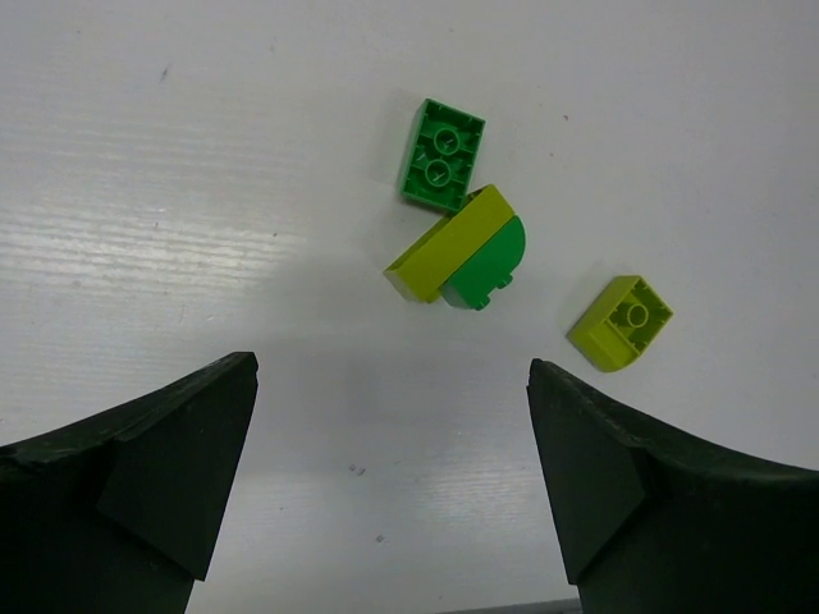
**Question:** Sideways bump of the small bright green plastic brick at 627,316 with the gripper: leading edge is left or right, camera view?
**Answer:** Right

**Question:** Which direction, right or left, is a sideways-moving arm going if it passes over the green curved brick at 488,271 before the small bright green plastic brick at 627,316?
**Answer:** Right

